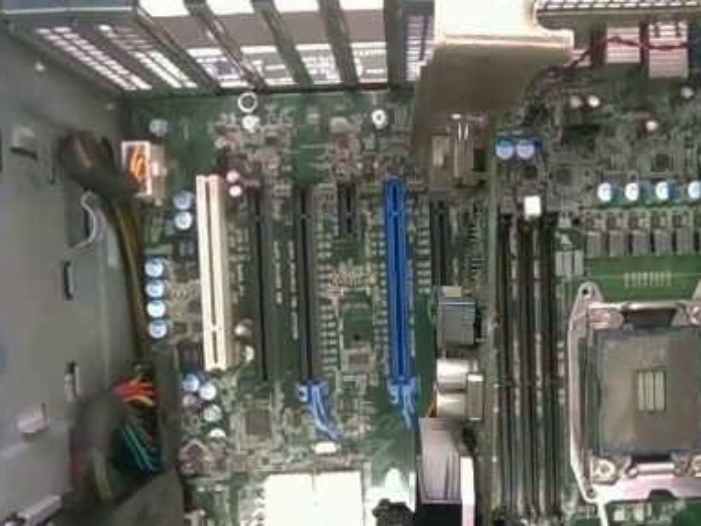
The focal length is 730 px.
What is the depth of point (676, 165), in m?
0.331
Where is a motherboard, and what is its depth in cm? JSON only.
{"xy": [613, 301], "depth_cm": 33.3}
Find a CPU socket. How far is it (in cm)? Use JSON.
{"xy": [646, 360], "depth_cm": 33.3}
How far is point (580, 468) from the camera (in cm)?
33.5
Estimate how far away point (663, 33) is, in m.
0.299
